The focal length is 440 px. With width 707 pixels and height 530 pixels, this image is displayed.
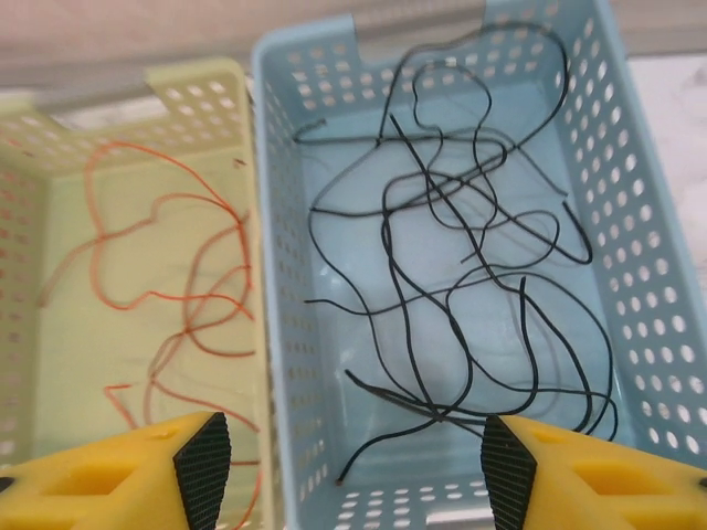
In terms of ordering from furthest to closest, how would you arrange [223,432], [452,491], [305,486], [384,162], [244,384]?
1. [384,162]
2. [244,384]
3. [452,491]
4. [305,486]
5. [223,432]

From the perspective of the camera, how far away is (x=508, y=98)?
0.323m

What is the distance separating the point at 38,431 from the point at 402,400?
262mm

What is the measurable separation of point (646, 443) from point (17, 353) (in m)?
0.419

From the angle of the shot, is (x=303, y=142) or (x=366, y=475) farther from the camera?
(x=303, y=142)

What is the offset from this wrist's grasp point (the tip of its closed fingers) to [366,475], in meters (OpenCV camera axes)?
(0.008, 0.097, 0.185)

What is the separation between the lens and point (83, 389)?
31.4cm

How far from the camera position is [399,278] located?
0.305 meters

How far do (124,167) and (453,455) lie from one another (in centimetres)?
32.8

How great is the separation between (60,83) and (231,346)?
315 millimetres

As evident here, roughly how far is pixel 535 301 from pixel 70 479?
0.914 feet

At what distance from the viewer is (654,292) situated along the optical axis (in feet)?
0.759

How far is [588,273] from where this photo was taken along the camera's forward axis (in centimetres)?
29.0

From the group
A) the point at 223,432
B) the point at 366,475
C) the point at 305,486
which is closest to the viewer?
the point at 223,432

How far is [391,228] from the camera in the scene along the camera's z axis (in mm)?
314

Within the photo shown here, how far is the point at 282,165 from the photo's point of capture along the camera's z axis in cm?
27.9

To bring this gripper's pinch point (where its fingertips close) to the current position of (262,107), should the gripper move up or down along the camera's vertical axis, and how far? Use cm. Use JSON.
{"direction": "up", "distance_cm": 13.1}

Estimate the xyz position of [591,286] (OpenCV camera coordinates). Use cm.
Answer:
(15.8, 1.2, 28.8)

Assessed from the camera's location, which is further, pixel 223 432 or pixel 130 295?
pixel 130 295

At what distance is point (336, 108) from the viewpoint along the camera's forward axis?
1.079ft

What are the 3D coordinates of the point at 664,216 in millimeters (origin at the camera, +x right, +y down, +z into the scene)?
(156, -26, 217)

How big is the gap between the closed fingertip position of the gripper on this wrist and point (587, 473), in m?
0.044

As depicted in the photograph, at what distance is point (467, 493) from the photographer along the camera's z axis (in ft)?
0.797

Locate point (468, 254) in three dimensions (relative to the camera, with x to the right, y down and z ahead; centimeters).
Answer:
(8.0, -1.0, 30.3)

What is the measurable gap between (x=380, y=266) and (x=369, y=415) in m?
0.101

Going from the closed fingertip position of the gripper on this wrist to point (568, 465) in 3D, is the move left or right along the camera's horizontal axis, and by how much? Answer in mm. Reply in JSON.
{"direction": "right", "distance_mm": 34}

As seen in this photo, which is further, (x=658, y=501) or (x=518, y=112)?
(x=518, y=112)
